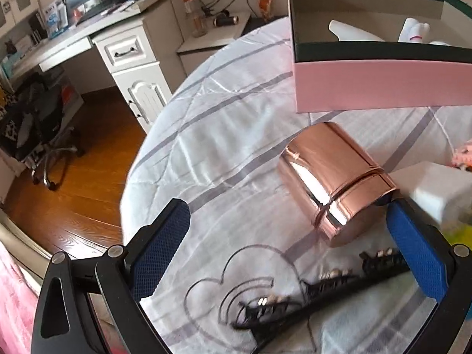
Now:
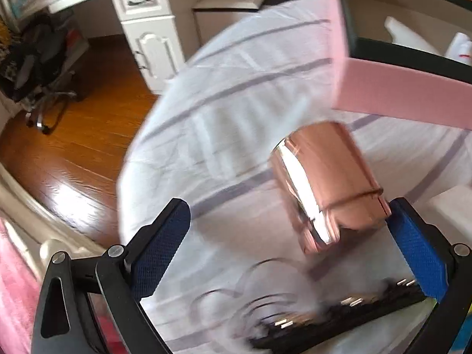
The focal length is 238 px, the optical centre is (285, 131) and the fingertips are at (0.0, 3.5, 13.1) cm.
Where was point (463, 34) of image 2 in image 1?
[412, 19]
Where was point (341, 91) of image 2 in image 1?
[298, 95]
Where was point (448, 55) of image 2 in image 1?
[402, 41]
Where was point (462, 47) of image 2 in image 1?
[412, 30]
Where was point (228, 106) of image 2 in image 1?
[204, 126]
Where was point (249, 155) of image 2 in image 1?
[224, 162]
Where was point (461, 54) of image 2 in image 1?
[411, 37]
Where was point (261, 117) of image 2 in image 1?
[232, 130]
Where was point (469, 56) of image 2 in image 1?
[420, 36]
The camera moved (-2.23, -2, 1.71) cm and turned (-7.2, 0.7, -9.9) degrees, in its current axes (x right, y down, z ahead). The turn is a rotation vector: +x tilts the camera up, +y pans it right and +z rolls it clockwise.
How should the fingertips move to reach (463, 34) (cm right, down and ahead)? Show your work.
Match in image 1: (412, 19)
Lens distortion: too large to triangulate
Depth ~ 15.2 cm
Right of the camera ~ 15.6 cm
Down from the camera ~ -8.5 cm
Offset = (right, down, depth) - fingertips = (15.6, -8.5, 15.2) - (0.0, 3.5, 13.1) = (15.6, -12.0, 2.1) cm
Would the fingertips close on that exact spot? no
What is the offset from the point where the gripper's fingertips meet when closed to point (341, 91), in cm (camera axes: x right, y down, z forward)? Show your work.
Match in image 1: (298, 95)
Lens distortion: small
With the camera's turn undone = (298, 95) rotated by (7.2, -0.7, 9.9) degrees = (304, 66)
Parallax in x = 304 - 341 = -37 px
Pixels from centre = 304 - 285 = 19 px
Depth = (focal length * move right - pixels from centre * move ahead) / parallax = (238 * (-2.23) - 19 * 1.71) / (-37) = (-530.74 - 32.49) / (-37) = -563.23 / (-37) = 15.2 cm
Right of the camera ~ 3.7 cm
Down from the camera ~ -2.7 cm
Offset = (right, down, depth) - fingertips = (3.7, -2.7, 15.2) - (0.0, 3.5, 13.1) = (3.7, -6.2, 2.1) cm
Would the fingertips close on that exact spot? no
